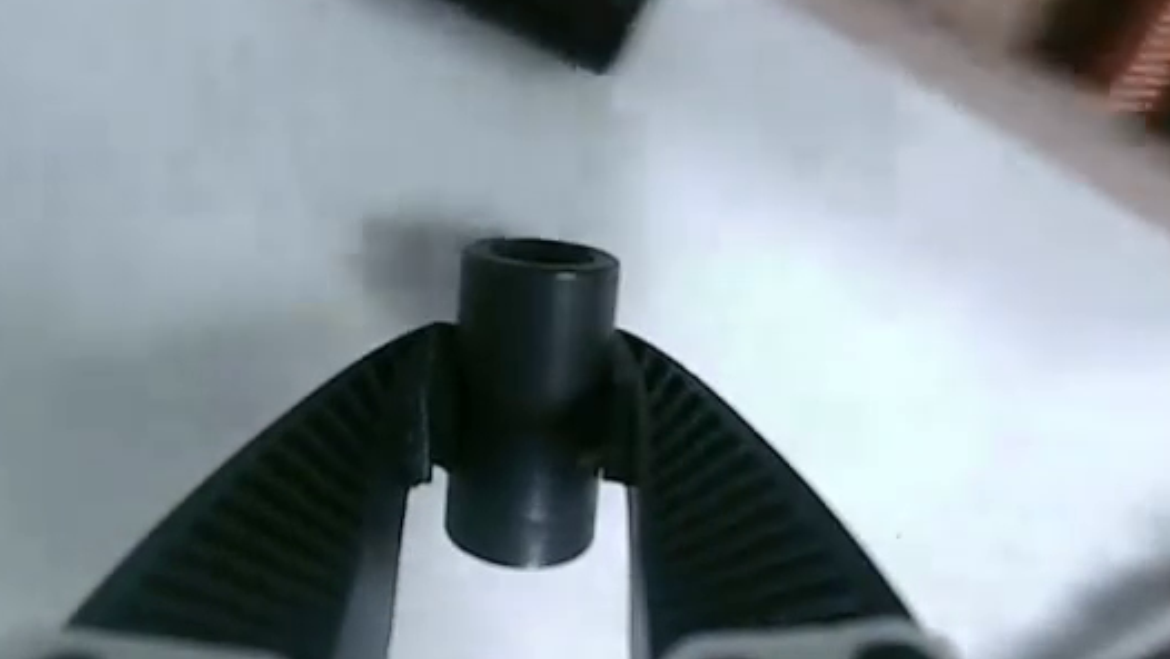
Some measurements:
required jaw opening for the sleeve	0.018 m
approx. length of the sleeve	0.040 m
the sleeve range from camera	0.116 m
